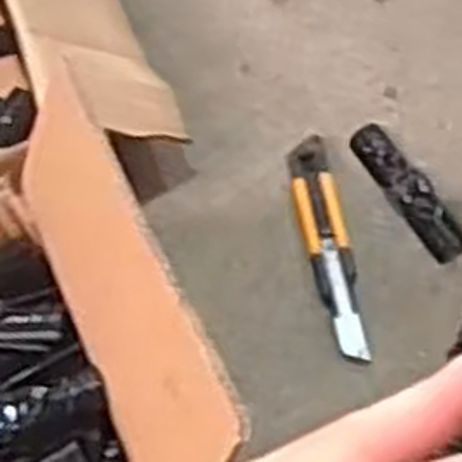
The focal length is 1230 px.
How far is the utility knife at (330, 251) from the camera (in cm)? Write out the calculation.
Edges: (301, 142), (356, 364)
Physical size across the line of sight: about 17.2 cm
Size in pixels = sqrt((356 - 301)^2 + (364 - 142)^2) = 229 px
Depth = focal length * physical size / size in pixels = 1230 * 17.2 / 229 = 92.4 cm
